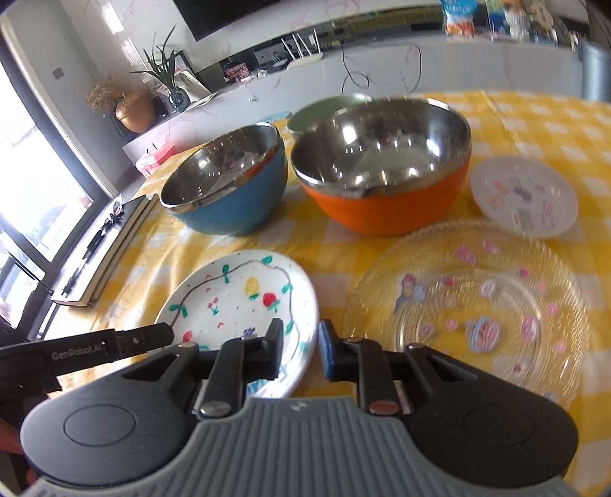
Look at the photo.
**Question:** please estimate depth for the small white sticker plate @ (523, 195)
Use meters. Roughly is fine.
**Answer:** 0.17 m

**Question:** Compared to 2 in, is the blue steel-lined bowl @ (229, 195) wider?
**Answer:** yes

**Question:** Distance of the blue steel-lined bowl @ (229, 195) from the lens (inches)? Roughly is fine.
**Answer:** 8 in

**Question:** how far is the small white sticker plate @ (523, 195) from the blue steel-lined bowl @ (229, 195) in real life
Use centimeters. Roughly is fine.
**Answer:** 23 cm

